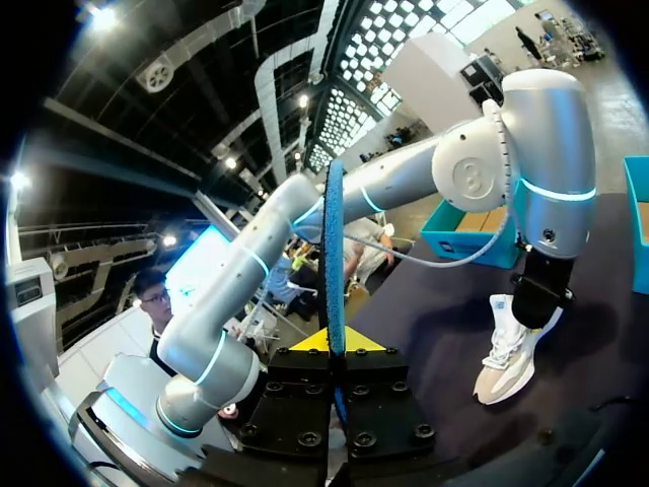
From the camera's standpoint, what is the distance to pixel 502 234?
43.5 cm

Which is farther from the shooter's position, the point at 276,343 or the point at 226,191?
the point at 226,191

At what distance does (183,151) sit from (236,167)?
8.303ft

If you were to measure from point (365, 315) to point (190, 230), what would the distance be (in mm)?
7305

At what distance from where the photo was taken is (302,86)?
5.287 m

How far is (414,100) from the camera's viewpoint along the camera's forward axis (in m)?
4.529

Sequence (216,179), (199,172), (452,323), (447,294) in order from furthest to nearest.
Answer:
(216,179) > (199,172) > (447,294) > (452,323)

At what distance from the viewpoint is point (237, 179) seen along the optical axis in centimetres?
684.6

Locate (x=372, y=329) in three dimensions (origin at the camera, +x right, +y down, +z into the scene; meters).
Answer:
(0.135, 0.320, 0.809)

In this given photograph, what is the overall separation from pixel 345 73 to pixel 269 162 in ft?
13.809

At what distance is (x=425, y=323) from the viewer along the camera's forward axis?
2.031 feet

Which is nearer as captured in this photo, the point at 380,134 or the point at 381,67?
the point at 381,67

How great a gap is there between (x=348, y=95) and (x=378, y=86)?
48.38 inches

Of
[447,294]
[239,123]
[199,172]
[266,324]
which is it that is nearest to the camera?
[447,294]

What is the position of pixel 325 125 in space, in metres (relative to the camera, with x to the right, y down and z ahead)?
(-0.529, -4.645, 7.033)

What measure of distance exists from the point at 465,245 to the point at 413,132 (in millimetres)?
6996

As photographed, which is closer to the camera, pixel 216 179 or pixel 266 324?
pixel 266 324

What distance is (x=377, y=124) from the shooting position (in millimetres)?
6415

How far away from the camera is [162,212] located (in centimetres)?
487.0

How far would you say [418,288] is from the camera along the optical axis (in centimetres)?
77.6

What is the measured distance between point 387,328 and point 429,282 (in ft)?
0.758

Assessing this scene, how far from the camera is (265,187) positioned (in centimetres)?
737.4

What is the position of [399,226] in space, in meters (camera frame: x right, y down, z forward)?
(1.013, -0.384, 3.508)
